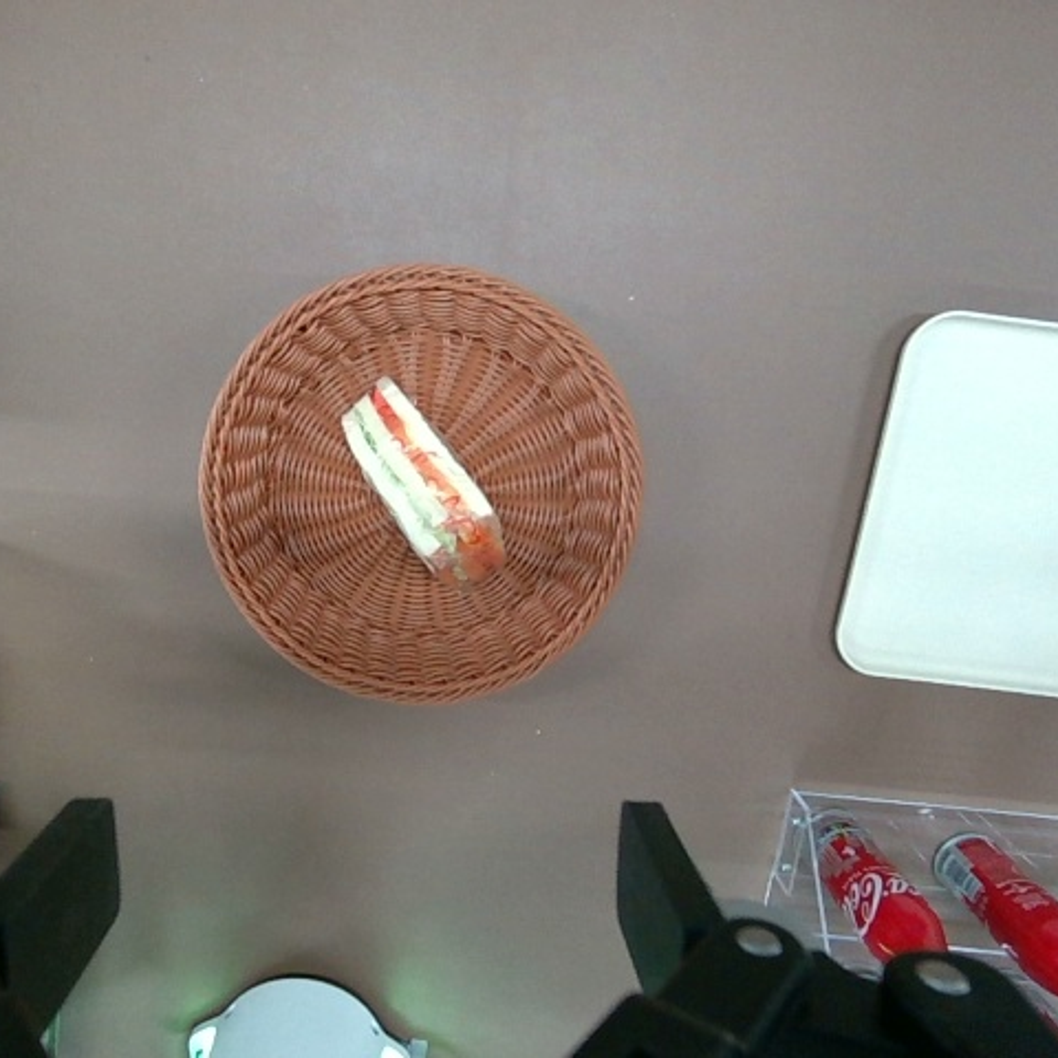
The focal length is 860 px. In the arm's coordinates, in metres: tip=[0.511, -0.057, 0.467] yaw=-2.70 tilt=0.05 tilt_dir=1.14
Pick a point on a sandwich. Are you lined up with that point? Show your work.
Sandwich: at (422, 483)
Going straight down, the gripper lands at: (436, 514)
Offset right in the picture ≈ -0.009 m
Offset up in the picture ≈ 0.015 m
Picture right, in the arm's axes = (cos(yaw), sin(yaw)) = (cos(-2.70), sin(-2.70)) = (-0.904, -0.427)
Picture up, in the arm's axes = (-sin(yaw), cos(yaw)) = (0.427, -0.904)
Move = offset right · picture right + offset up · picture up = -0.009 · (-0.904, -0.427) + 0.015 · (0.427, -0.904) = (0.015, -0.010) m
Goal = tip + move = (0.511, -0.057) + (0.015, -0.010) = (0.526, -0.067) m
Distance to move = √(0.015² + (-0.010)²) = 0.018 m
Lined up (within 0.02 m)? 0.018 < 0.02, so yes
